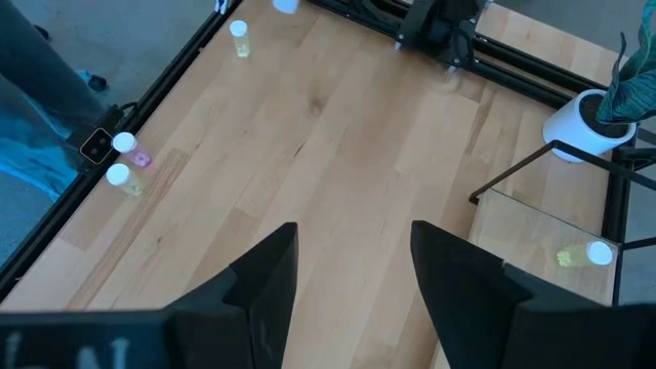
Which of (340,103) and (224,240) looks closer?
(224,240)

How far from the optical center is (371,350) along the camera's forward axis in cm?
42.3

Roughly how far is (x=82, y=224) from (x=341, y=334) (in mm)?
382

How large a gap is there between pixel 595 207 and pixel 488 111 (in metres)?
0.23

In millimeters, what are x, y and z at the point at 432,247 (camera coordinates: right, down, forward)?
(28, 18, 89)

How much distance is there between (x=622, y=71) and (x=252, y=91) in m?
0.54

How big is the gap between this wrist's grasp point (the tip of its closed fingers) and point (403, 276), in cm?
38.2

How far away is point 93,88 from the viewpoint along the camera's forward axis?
1.38 meters

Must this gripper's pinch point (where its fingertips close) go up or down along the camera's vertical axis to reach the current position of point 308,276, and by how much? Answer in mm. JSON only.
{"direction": "down", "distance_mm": 111}

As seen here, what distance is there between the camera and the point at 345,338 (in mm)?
426

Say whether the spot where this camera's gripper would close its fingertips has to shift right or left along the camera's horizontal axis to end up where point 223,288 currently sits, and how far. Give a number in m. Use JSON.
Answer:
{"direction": "left", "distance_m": 0.030}

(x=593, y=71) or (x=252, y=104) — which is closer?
(x=252, y=104)

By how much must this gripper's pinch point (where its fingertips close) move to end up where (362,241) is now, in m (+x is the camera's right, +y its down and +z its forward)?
(0.040, 0.068, 0.365)

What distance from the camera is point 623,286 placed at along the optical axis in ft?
1.59

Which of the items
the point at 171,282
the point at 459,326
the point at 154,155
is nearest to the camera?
the point at 459,326

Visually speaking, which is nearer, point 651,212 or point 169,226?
point 169,226

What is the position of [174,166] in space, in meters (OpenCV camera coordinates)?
(-0.228, -0.022, 0.491)

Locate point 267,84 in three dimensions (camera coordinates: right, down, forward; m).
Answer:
(-0.102, -0.163, 0.557)

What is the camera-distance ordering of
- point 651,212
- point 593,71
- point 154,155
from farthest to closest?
point 593,71
point 651,212
point 154,155

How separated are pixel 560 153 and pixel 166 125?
0.64 m

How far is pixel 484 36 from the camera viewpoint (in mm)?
616

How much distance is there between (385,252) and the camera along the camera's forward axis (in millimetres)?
471

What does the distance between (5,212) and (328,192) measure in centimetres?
136.0

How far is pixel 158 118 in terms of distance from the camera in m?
0.52

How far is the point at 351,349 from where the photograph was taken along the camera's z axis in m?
0.42

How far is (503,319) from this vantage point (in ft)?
0.20

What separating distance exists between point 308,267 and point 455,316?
391mm
